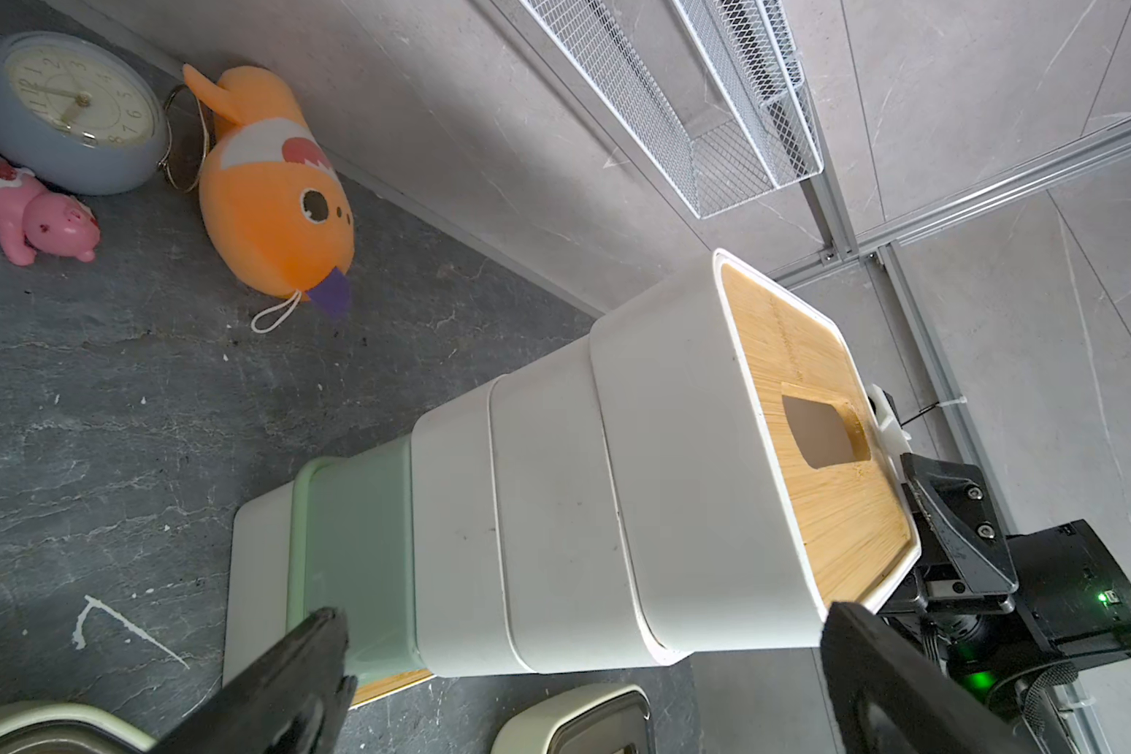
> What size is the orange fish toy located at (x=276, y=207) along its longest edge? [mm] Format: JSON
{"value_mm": 186}
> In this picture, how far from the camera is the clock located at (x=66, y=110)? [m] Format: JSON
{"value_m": 0.296}
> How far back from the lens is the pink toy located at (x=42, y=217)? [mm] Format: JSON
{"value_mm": 286}
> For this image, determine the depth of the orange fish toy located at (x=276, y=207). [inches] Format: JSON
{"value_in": 13.4}
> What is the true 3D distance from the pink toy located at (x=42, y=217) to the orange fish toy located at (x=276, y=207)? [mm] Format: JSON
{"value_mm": 118}
